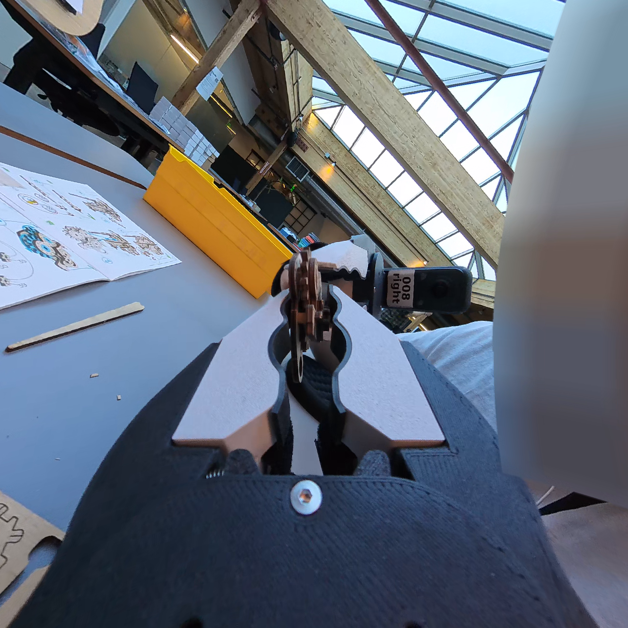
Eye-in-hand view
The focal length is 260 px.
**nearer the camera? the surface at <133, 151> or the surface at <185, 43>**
the surface at <133, 151>

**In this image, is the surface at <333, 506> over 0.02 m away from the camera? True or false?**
true

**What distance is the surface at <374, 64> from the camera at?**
~3.74 m

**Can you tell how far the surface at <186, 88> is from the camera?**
~3.72 m

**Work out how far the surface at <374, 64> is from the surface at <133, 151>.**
~3.45 m

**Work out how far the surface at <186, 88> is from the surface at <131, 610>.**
~5.21 m

